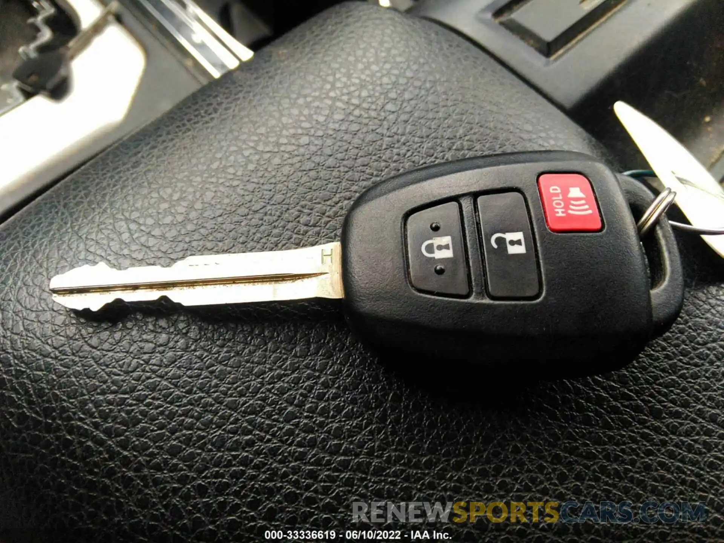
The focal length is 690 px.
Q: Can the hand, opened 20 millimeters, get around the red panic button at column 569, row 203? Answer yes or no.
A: yes
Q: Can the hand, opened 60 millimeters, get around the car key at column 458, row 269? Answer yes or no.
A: yes
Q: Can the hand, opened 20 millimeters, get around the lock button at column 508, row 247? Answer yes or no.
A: yes
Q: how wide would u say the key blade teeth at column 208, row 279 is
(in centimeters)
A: 0.7 centimeters
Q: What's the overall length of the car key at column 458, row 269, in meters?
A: 0.090 meters
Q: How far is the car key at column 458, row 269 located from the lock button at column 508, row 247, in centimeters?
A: 0.8 centimeters
